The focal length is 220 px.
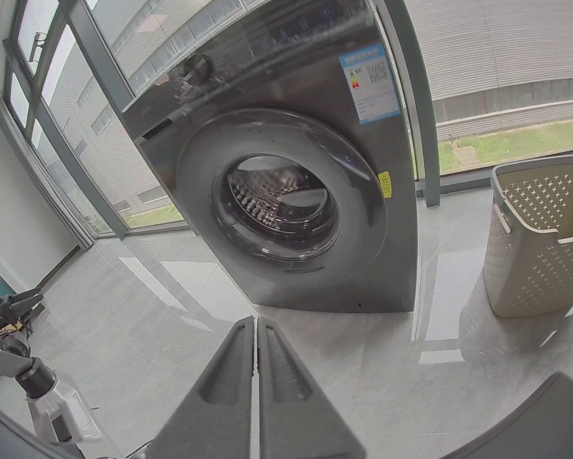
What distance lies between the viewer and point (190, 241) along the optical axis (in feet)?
5.00

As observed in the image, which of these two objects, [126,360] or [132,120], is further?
[126,360]

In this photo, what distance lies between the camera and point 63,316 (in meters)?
1.30

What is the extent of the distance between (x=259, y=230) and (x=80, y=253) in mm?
3693

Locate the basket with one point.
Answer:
[553,242]

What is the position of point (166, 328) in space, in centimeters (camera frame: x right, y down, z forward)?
(-55.5, 49.4, 92.6)

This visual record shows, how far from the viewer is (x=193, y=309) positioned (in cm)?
97.5

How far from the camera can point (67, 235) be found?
2324 mm

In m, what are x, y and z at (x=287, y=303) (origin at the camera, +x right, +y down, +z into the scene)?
(0.008, 0.263, 0.775)

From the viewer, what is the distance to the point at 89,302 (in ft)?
4.41

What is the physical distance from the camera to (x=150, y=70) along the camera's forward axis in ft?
2.94

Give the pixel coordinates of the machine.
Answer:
[283,191]

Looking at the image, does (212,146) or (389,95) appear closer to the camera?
(389,95)

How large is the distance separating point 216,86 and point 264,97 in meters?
0.09

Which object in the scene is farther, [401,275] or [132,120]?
[401,275]

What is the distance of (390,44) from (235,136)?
2.208ft

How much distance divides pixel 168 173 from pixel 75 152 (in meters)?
2.24

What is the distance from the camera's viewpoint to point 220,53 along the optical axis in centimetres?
27.9

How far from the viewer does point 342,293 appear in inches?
25.12
